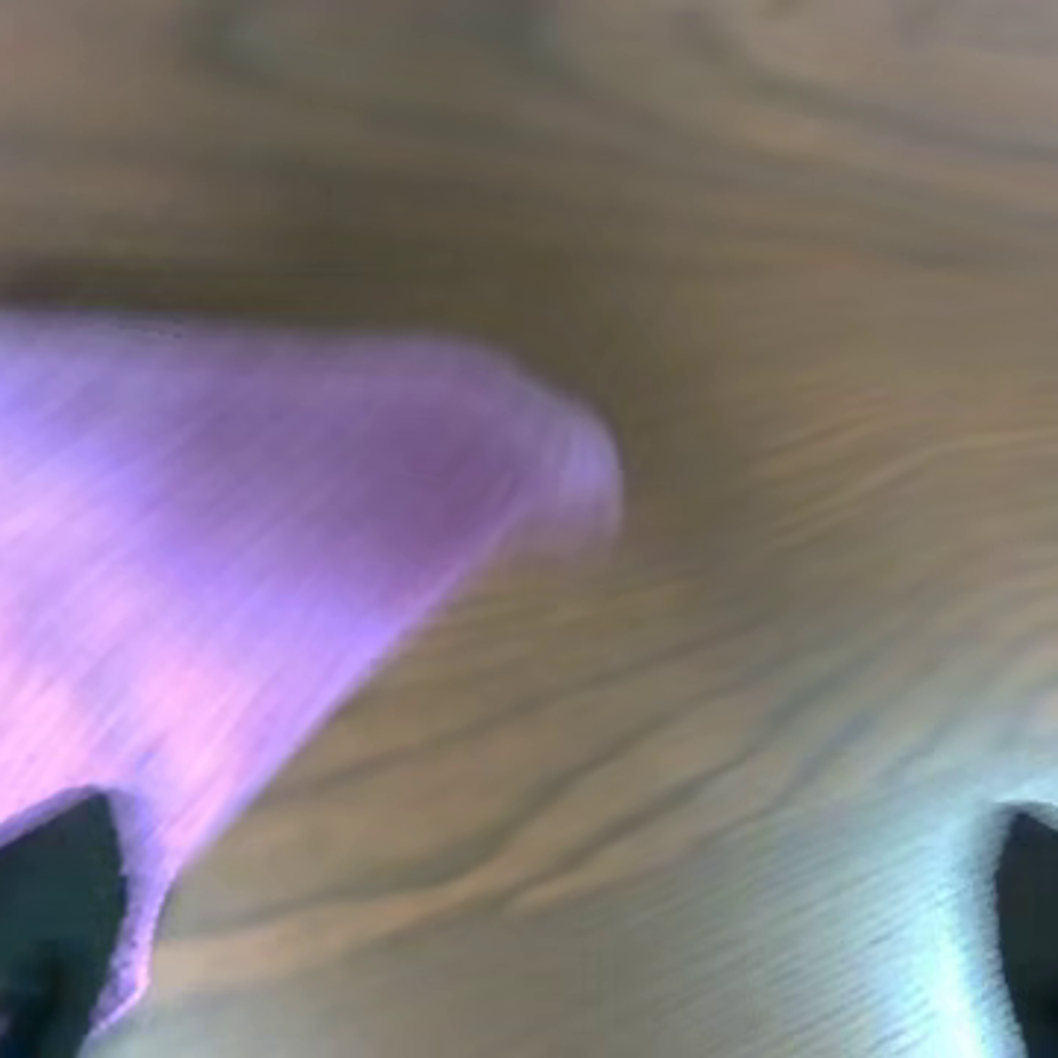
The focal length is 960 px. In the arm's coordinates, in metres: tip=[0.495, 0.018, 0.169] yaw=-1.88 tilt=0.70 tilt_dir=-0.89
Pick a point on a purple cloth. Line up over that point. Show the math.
Purple cloth: at (39, 574)
Spot straight below the gripper: (276, 736)
Gap right in the picture ≈ -0.059 m
Gap up in the picture ≈ 0.040 m
Picture right, in the arm's axes = (cos(yaw), sin(yaw)) = (cos(-1.88), sin(-1.88)) = (-0.304, -0.953)
Picture up, in the arm's axes = (-sin(yaw), cos(yaw)) = (0.953, -0.304)
Move = gap right × picture right + gap up × picture up = -0.059 × (-0.304, -0.953) + 0.040 × (0.953, -0.304) = (0.056, 0.044) m
Target = tip + move = (0.495, 0.018) + (0.056, 0.044) = (0.551, 0.062) m
Distance to move = √(0.056² + 0.044²) = 0.071 m
Lined up before moving (within 0.02 m)? 0.071 ≥ 0.02, so no
